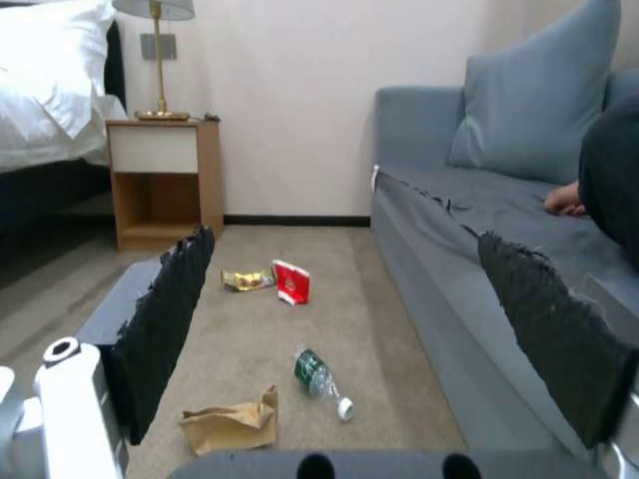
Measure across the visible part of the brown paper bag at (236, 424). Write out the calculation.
Actual span ~ 17.0 cm
Opposite edges: (187, 439), (277, 413)
Span in pixels = sqrt((277 - 187)**2 + (439 - 413)**2) = 94 px
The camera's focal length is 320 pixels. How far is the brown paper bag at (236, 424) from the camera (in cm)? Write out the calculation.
Depth = focal length * actual span / span in pixels = 320 * 17.0 / 94 = 57.9 cm
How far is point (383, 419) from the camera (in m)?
0.699
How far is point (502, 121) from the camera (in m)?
1.292
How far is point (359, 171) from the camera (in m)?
1.819
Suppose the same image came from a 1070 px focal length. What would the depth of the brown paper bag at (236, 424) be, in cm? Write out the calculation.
Depth = focal length * actual span / span in pixels = 1070 * 17.0 / 94 = 193.5 cm
